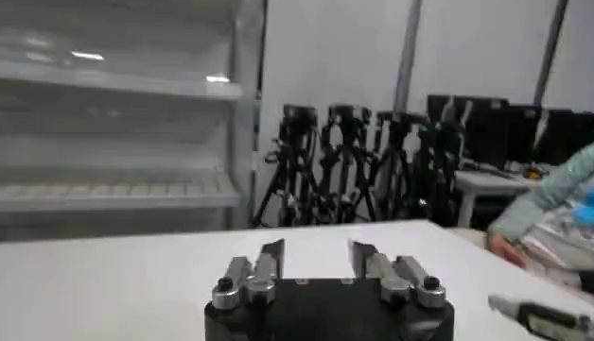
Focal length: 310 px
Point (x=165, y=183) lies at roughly 115.8 cm from the camera.
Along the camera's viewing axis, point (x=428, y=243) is 69.2 cm out.
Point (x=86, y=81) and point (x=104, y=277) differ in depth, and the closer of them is point (x=104, y=277).
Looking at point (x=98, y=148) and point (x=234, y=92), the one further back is point (x=98, y=148).
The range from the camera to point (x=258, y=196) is 160.5 cm.
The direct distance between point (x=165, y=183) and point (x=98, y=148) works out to 33.9 cm.
